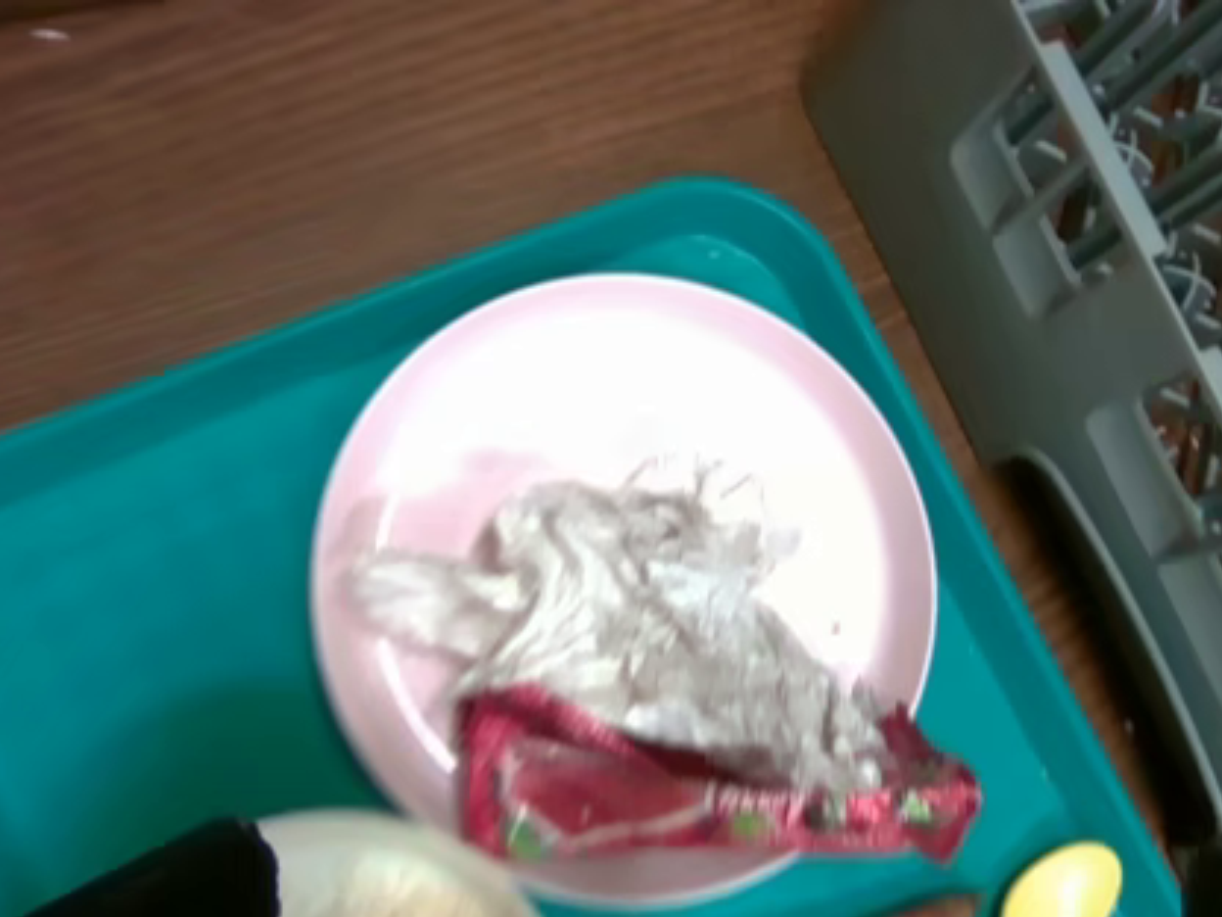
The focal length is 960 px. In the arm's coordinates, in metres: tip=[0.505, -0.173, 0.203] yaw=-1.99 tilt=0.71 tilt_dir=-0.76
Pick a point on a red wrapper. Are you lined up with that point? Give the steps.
Red wrapper: at (574, 792)
Going straight down, the gripper lands at: (547, 784)
Offset right in the picture ≈ 0.008 m
Offset up in the picture ≈ -0.002 m
Picture right, in the arm's axes = (cos(yaw), sin(yaw)) = (cos(-1.99), sin(-1.99)) = (-0.407, -0.913)
Picture up, in the arm's axes = (-sin(yaw), cos(yaw)) = (0.913, -0.407)
Move = offset right × picture right + offset up × picture up = 0.008 × (-0.407, -0.913) + (-0.002) × (0.913, -0.407) = (-0.005, -0.006) m
Goal = tip + move = (0.505, -0.173) + (-0.005, -0.006) = (0.500, -0.179) m
Length of the move = √((-0.005)² + (-0.006)²) = 0.008 m
Lined up (within 0.02 m)? 0.008 < 0.02, so yes
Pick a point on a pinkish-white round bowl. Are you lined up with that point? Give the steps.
Pinkish-white round bowl: at (600, 371)
Going straight down, the gripper lands at: (547, 784)
Offset right in the picture ≈ 0.012 m
Offset up in the picture ≈ 0.123 m
Picture right, in the arm's axes = (cos(yaw), sin(yaw)) = (cos(-1.99), sin(-1.99)) = (-0.407, -0.913)
Picture up, in the arm's axes = (-sin(yaw), cos(yaw)) = (0.913, -0.407)
Move = offset right × picture right + offset up × picture up = 0.012 × (-0.407, -0.913) + 0.123 × (0.913, -0.407) = (0.107, -0.061) m
Goal = tip + move = (0.505, -0.173) + (0.107, -0.061) = (0.612, -0.234) m
Length of the move = √(0.107² + (-0.061)²) = 0.123 m
Lined up (within 0.02 m)? 0.123 ≥ 0.02, so no
